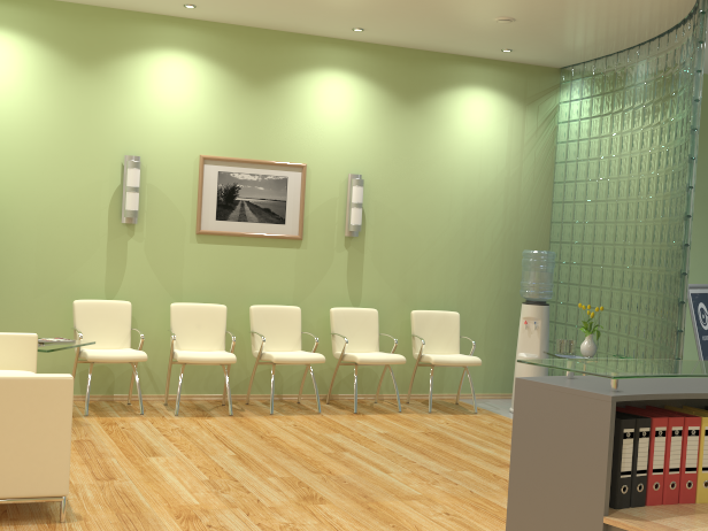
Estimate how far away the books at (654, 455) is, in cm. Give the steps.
Edge pixels: (642, 408), (645, 505)
True size ≈ 32.1 cm
Size in pixels = √((645 - 642)² + (505 - 408)²) = 97 px
Focal length ≈ 1020 px
Depth = focal length × true size / size in pixels = 1020 × 32.1 / 97 = 337.5 cm
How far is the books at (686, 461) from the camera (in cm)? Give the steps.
Edge pixels: (682, 411), (682, 503)
True size ≈ 30.8 cm
Size in pixels = 503 - 411 = 92 px
Depth = focal length × true size / size in pixels = 1020 × 30.8 / 92 = 341.5 cm
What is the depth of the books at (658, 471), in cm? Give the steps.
Edge pixels: (655, 406), (661, 504)
True size ≈ 32.3 cm
Size in pixels = √((661 - 655)² + (504 - 406)²) = 98 px
Depth = focal length × true size / size in pixels = 1020 × 32.3 / 98 = 336.2 cm
